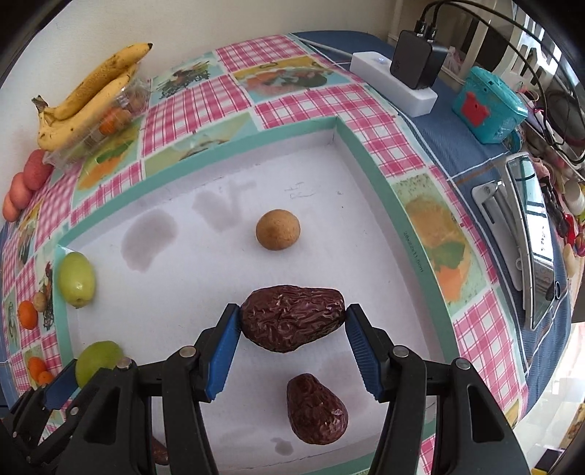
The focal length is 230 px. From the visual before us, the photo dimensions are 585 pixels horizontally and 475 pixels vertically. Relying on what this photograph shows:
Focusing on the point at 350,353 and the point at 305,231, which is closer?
the point at 350,353

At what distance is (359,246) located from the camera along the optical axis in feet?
0.474

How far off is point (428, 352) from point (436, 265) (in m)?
0.063

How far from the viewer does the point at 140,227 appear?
0.156 meters

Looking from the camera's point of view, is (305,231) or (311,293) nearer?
(311,293)

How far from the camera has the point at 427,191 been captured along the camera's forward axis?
0.159 m

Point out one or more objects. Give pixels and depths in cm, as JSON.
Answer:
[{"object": "small round tan fruit", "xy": [278, 229], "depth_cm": 12.7}, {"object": "wrinkled dark date", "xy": [293, 317], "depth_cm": 10.0}]

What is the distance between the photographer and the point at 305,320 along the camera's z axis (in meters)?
0.101

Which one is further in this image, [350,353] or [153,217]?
[153,217]

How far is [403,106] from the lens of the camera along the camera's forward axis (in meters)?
0.186

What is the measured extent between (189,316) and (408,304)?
0.146 m

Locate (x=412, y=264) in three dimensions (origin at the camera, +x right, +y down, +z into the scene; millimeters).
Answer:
(75, 8, 126)

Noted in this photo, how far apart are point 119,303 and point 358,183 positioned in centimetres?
21.0

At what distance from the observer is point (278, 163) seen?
0.544ft

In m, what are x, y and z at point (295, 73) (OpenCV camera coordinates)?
(0.004, -0.213, 0.207)

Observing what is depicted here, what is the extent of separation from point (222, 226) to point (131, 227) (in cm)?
8.9

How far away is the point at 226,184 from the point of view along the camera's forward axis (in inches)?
6.39

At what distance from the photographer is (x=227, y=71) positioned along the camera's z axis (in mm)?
226
